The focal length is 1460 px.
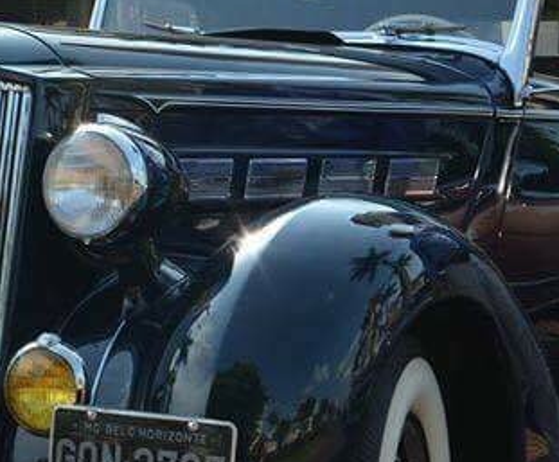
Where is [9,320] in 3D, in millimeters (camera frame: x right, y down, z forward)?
(-490, 163, 2657)

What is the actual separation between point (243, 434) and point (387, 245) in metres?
0.51

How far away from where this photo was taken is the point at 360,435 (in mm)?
2555

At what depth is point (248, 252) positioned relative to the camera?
8.84 ft

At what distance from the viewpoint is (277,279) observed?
2.63m

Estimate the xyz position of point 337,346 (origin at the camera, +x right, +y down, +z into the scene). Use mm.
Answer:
(100, 201, 2556)

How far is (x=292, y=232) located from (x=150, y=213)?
0.87ft

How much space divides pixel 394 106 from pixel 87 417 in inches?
52.6

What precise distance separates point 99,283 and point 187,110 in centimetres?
51

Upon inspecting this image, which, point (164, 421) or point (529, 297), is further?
point (529, 297)

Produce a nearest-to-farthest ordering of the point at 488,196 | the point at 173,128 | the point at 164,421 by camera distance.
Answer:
the point at 164,421 → the point at 173,128 → the point at 488,196

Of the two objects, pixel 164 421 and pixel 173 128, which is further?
pixel 173 128

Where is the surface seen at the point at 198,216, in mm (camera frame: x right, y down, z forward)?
(-170, -30, 3063)

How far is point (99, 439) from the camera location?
247cm

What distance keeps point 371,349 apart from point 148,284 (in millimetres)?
443

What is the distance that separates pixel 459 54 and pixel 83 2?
29.2 meters

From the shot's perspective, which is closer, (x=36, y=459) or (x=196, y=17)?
(x=36, y=459)

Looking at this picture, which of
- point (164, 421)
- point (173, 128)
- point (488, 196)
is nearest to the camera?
point (164, 421)

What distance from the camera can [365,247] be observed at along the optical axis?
2.72 metres

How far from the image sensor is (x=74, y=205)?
104 inches

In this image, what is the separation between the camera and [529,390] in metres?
3.09

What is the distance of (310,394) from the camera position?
8.19 feet

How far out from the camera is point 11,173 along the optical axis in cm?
269
